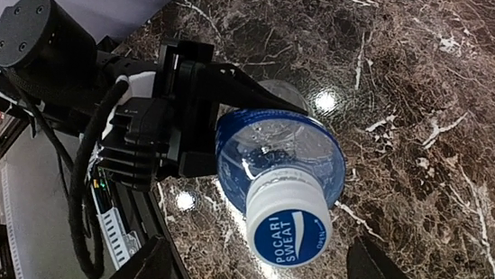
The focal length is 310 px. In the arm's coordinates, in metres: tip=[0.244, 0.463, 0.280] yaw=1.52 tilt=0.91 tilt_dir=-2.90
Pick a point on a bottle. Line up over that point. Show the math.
Bottle: pixel (290, 177)
Going straight down, the gripper lands at: (263, 252)
Gap right in the image ≈ 0.009 m
Gap up in the image ≈ 0.027 m
Image right, in the arm's axes = (cos(yaw), sin(yaw)) = (cos(1.52), sin(1.52)) = (0.051, 0.999)
Image up, in the arm's axes = (-sin(yaw), cos(yaw)) = (-0.999, 0.051)
Move = gap right × image right + gap up × image up = 0.009 × (0.051, 0.999) + 0.027 × (-0.999, 0.051) = (-0.027, 0.010) m
Target = tip + move = (0.244, 0.463) + (-0.027, 0.010) = (0.217, 0.473) m
Length of the move = √((-0.027)² + 0.010²) = 0.029 m
Lined up already (within 0.02 m)? 0.029 ≥ 0.02, so no
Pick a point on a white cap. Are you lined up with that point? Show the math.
White cap: pixel (288, 224)
Going straight down, the gripper lands at: (263, 252)
Gap right in the image ≈ 0.009 m
Gap up in the image ≈ 0.010 m
Image right, in the arm's axes = (cos(yaw), sin(yaw)) = (cos(1.52), sin(1.52)) = (0.051, 0.999)
Image up, in the arm's axes = (-sin(yaw), cos(yaw)) = (-0.999, 0.051)
Move = gap right × image right + gap up × image up = 0.009 × (0.051, 0.999) + 0.010 × (-0.999, 0.051) = (-0.010, 0.010) m
Target = tip + move = (0.244, 0.463) + (-0.010, 0.010) = (0.234, 0.473) m
Length of the move = √((-0.010)² + 0.010²) = 0.014 m
Lined up (within 0.02 m)? 0.014 < 0.02, so yes
